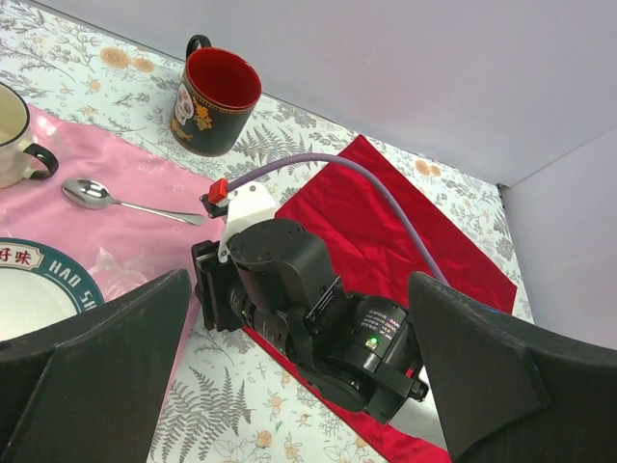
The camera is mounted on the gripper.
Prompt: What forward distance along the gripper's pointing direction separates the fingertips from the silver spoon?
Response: 9.2 inches

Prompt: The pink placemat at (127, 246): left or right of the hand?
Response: left

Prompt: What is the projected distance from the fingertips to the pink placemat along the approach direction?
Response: 7.8 inches

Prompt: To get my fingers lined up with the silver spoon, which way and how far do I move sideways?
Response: 10.0 inches left

